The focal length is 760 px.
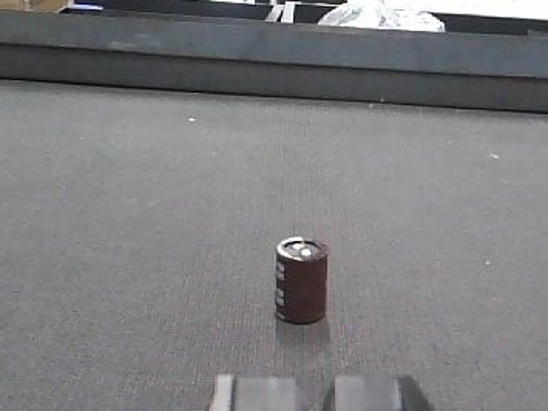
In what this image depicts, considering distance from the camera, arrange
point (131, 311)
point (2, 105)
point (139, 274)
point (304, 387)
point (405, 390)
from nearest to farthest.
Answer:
point (405, 390)
point (304, 387)
point (131, 311)
point (139, 274)
point (2, 105)

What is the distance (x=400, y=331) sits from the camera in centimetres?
42.9

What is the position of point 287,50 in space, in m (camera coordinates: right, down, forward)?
(0.016, -0.174, 0.863)

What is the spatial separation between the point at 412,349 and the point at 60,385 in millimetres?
182

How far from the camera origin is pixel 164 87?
89.1cm

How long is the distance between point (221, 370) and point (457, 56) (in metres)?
0.578

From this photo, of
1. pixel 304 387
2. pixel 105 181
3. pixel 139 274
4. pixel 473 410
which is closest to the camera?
pixel 473 410

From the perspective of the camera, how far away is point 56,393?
0.368 m

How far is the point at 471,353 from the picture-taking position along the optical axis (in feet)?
1.346

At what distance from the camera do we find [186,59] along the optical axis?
0.877 metres

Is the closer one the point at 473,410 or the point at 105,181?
the point at 473,410

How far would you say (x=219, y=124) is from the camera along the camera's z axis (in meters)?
0.775

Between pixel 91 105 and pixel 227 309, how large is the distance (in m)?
0.439

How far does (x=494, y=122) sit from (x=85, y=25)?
1.543ft

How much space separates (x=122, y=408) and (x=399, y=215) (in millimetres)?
293

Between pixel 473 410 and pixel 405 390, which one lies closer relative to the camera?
pixel 405 390

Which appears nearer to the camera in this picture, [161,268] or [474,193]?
[161,268]

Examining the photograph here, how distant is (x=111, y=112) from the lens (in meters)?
0.797

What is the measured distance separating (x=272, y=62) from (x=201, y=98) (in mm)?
90

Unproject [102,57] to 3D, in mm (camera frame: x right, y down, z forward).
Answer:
(-192, -166, 881)

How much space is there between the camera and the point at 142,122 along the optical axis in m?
0.769

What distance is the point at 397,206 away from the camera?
599mm

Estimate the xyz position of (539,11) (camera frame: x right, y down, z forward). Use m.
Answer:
(0.700, -0.510, 2.002)
